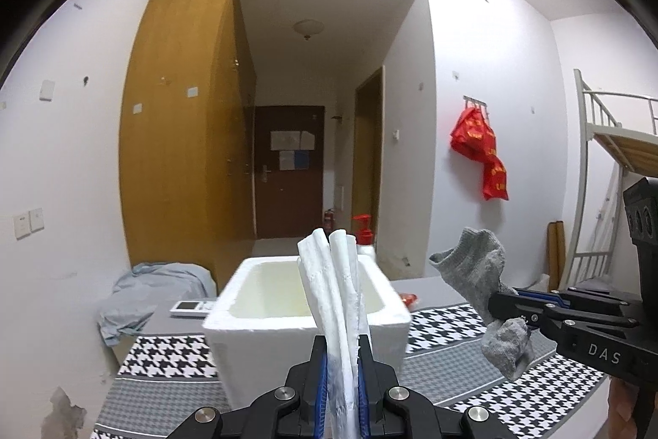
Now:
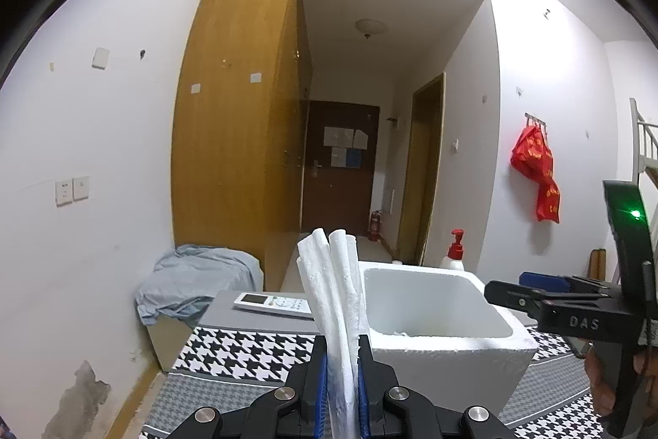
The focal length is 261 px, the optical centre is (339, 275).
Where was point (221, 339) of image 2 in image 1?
[158, 345]
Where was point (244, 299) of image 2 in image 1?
[179, 306]
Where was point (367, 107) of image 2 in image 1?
[312, 107]
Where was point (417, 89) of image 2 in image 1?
[358, 85]
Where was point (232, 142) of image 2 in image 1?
[173, 158]
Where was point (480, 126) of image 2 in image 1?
[418, 113]
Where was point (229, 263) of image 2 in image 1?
[180, 277]
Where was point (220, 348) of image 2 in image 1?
[157, 353]
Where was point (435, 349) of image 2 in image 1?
[280, 328]
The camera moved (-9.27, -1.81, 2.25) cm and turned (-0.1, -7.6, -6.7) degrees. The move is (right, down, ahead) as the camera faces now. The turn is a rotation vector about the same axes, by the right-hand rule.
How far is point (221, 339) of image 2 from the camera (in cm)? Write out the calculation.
Match in image 1: (158, 345)
Lens distortion: too large to triangulate
Depth ≈ 40.6 cm
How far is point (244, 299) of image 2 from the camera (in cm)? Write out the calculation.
Match in image 1: (179, 306)
Lens distortion: too large to triangulate
Depth ≈ 50.9 cm
